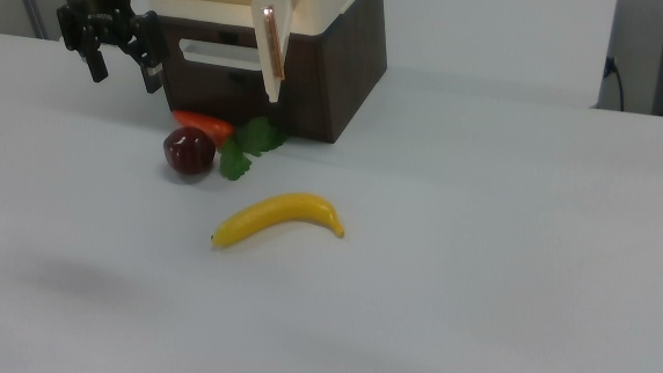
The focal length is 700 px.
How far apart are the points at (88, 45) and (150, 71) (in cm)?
8.8
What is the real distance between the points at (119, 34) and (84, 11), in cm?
5.1
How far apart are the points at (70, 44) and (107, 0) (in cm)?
12.3
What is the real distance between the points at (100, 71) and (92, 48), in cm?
3.4
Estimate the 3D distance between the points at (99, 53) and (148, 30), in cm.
12.5
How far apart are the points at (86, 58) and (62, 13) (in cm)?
6.5
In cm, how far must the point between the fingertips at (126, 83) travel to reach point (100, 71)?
4.5
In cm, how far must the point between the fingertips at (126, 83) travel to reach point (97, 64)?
4.8
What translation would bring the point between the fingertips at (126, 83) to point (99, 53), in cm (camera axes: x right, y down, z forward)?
-3.8, -3.9, 0.9
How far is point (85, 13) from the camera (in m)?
0.81
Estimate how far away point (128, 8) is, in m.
0.82
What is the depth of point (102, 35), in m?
0.85
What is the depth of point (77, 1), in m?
0.80
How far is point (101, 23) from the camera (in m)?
0.84
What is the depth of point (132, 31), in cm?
84.6
